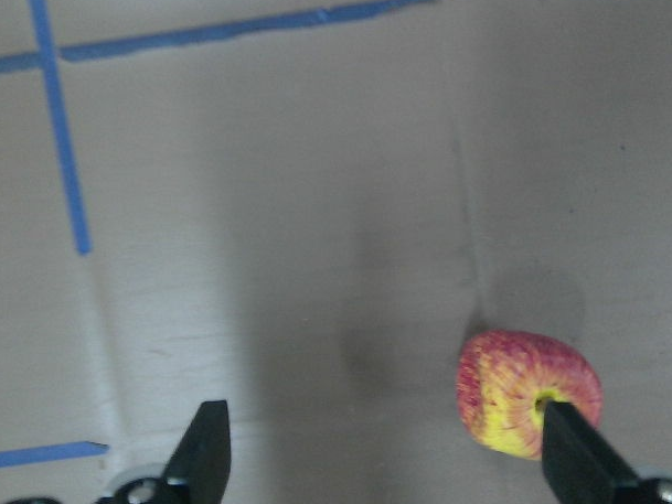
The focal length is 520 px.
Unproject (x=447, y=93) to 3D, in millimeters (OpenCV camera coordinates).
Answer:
(64, -91, 295)

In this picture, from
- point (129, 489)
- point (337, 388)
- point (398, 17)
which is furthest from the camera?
point (337, 388)

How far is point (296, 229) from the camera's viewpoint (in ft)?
0.998

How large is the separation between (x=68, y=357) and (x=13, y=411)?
50 millimetres

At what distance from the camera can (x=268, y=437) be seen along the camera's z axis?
316 mm

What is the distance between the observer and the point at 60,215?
305mm

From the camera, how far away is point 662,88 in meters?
0.293

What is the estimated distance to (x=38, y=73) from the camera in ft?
0.977

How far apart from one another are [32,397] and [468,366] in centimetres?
26.1

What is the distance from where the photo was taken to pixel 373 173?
300 mm

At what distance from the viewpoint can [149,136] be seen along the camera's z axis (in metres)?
0.300

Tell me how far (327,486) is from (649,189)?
0.262m

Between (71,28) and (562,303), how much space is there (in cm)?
32.9

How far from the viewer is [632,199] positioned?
0.982ft

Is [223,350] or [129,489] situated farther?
[223,350]

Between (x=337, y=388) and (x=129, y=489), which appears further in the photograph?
(x=337, y=388)

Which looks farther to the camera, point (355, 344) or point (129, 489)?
point (355, 344)

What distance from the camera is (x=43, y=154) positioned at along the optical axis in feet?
0.990

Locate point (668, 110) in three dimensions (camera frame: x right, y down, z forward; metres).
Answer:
(0.192, -0.082, 0.295)

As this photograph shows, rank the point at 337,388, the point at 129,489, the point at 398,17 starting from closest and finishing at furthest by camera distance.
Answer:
the point at 129,489, the point at 398,17, the point at 337,388

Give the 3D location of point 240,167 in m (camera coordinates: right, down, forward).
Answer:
(-0.056, -0.050, 0.301)

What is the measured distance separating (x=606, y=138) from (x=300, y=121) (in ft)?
0.581

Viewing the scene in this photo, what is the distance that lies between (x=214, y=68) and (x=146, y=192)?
0.269ft
